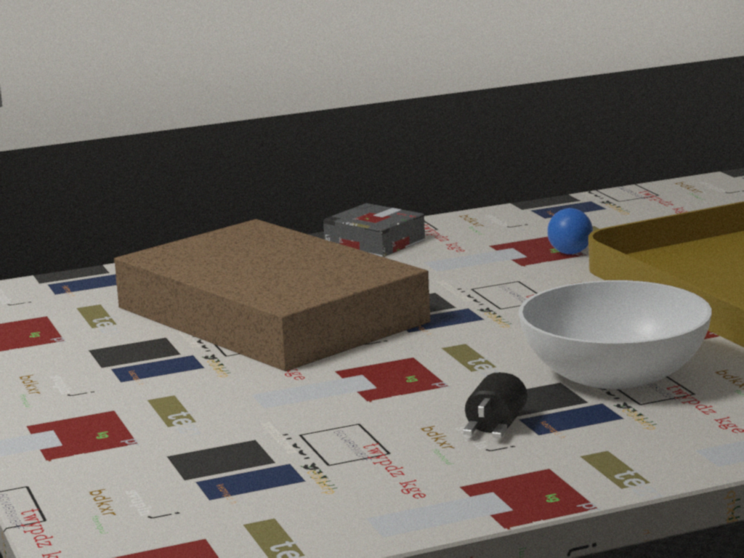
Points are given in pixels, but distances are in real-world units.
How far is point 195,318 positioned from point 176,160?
4387mm

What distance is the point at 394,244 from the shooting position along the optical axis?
1.804 m

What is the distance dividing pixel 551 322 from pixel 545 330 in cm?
1.1

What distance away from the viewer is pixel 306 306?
59.91 inches

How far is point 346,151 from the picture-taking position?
19.519 ft

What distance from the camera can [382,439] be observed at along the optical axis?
137.4cm

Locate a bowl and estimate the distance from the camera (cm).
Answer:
(615, 322), 152.7 cm

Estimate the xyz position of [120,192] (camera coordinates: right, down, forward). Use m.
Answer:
(-0.745, -0.257, 5.603)

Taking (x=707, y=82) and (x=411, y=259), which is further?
(x=707, y=82)

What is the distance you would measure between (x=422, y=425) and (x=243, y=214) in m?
3.948

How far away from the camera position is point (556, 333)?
151.2 cm

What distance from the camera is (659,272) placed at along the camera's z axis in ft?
5.301

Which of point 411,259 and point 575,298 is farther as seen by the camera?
point 411,259

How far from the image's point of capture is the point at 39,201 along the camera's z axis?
554.2 centimetres

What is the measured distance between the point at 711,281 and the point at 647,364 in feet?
0.958

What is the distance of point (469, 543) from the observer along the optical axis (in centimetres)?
121.2

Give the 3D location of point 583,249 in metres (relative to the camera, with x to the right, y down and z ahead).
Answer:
(0.197, -0.027, 1.770)

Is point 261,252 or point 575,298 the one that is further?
point 261,252
